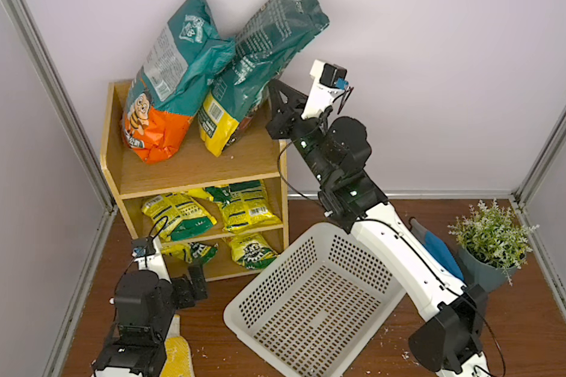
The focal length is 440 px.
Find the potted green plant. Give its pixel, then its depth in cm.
(493, 243), 91.4 cm
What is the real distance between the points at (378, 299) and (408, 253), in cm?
40.5
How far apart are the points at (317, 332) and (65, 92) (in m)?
0.804
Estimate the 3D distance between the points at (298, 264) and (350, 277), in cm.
13.4
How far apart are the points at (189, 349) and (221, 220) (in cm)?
28.6
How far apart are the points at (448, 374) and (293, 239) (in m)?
0.467
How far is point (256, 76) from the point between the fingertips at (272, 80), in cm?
3.1
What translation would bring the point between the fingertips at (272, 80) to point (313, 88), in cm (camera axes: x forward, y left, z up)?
-6.7, -6.7, -3.5
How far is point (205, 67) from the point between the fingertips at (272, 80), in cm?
11.3
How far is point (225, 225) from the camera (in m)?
0.931
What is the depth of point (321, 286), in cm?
103.9
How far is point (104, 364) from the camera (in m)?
0.593
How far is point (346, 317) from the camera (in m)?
0.988
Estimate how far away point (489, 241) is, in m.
0.914
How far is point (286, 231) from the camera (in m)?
0.969
